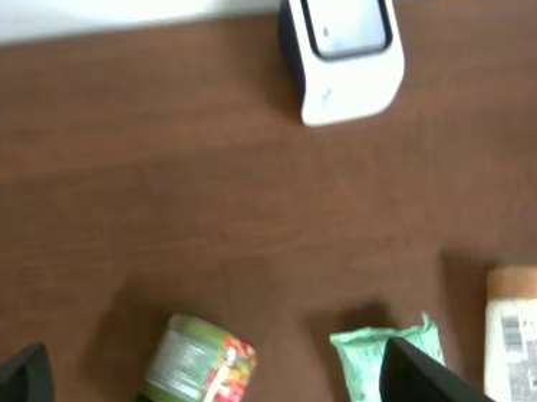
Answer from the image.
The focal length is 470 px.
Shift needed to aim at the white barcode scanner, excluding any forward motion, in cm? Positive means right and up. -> 10.1, 2.0
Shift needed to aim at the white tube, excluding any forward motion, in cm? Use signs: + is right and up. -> 22.0, -18.1
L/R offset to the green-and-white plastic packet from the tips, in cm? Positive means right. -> 10.2
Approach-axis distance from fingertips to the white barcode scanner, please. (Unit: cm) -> 33.7
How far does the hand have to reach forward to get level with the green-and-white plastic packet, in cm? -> 18.9
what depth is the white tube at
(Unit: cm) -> 32.7
